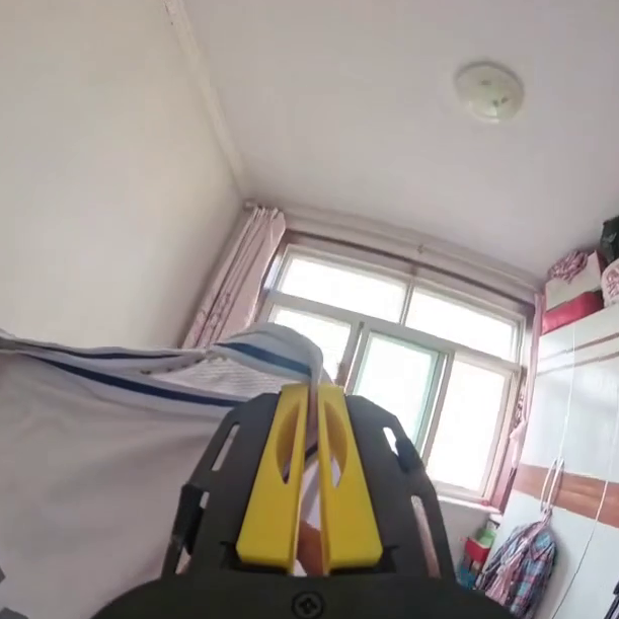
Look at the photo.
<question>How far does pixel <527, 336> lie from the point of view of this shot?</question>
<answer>253.2 cm.</answer>
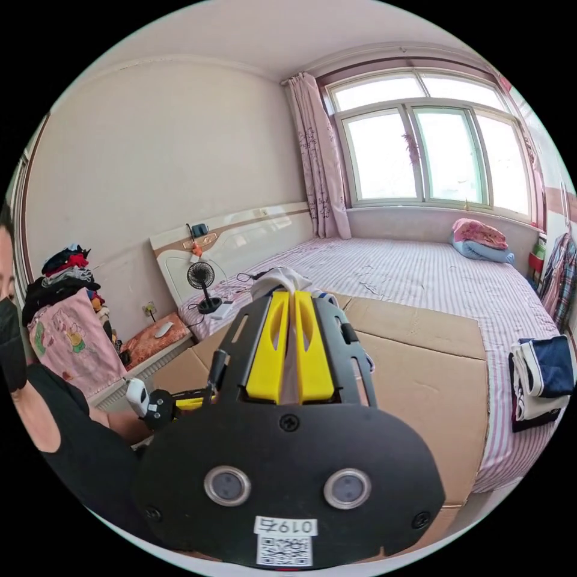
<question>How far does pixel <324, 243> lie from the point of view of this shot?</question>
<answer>198.6 cm.</answer>
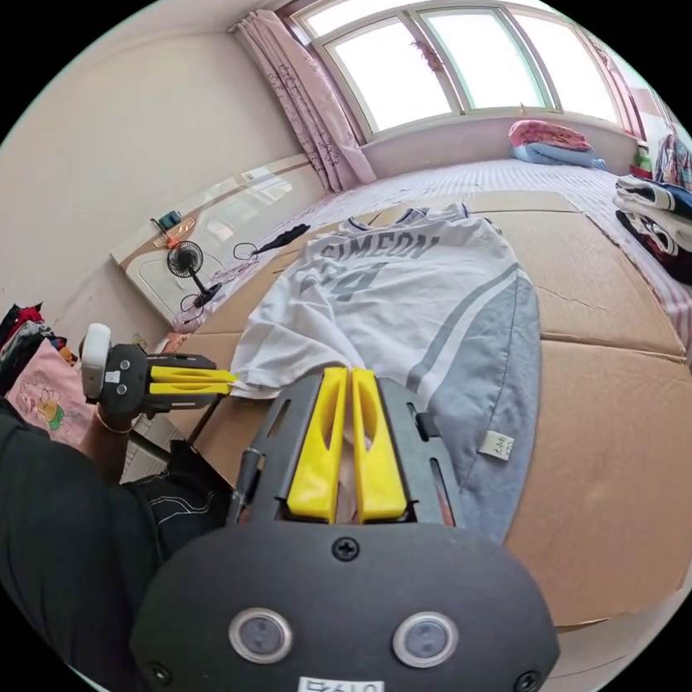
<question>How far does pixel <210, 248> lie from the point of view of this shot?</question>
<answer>126.8 cm.</answer>
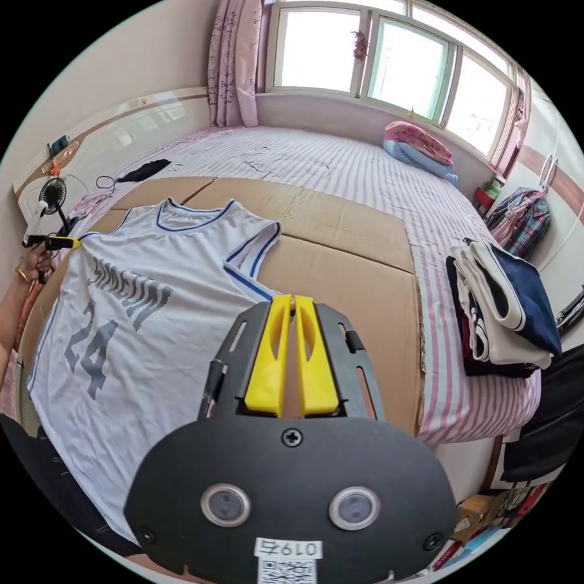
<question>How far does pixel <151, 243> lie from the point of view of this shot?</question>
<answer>32.5 cm.</answer>
